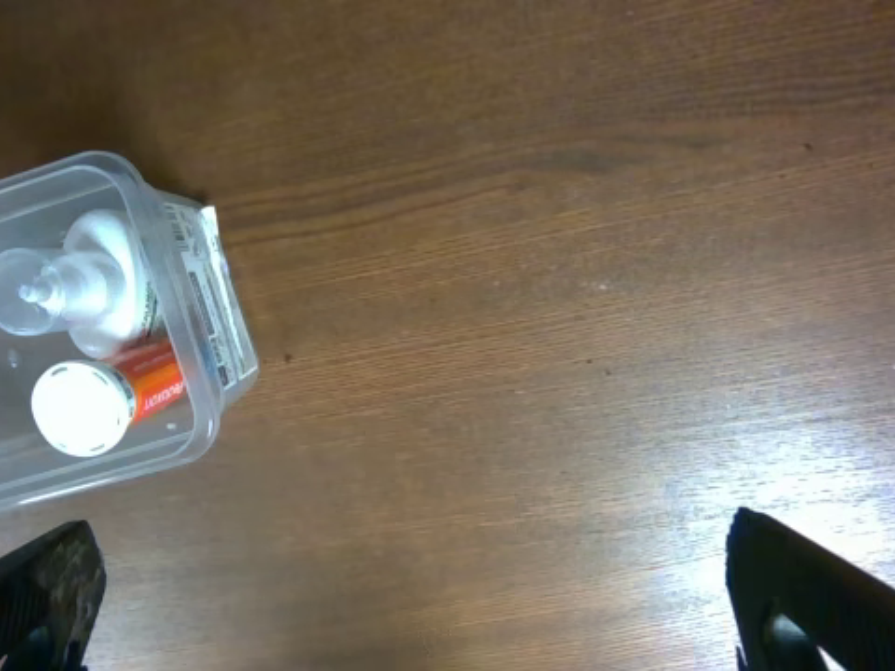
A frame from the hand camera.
What does the white cap at x=82, y=397 measure across? about 3.4cm
Give me the depth of the white cap at x=82, y=397. about 20.8cm
